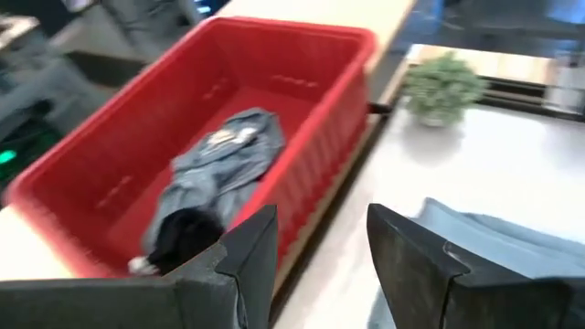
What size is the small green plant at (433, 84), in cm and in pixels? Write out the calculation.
True size ≈ 13.1 cm
Endpoints: (413, 65), (462, 112)
Size in the image = √((462 − 413)² + (112 − 65)²) = 68 px
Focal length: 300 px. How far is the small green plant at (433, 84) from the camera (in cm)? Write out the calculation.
Depth = focal length × true size ÷ size in the image = 300 × 13.1 ÷ 68 = 57.8 cm
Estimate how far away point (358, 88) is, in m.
0.529
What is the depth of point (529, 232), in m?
0.421
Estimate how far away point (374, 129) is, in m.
0.679
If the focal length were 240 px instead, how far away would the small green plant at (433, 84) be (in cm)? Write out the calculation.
Depth = focal length × true size ÷ size in the image = 240 × 13.1 ÷ 68 = 46.2 cm
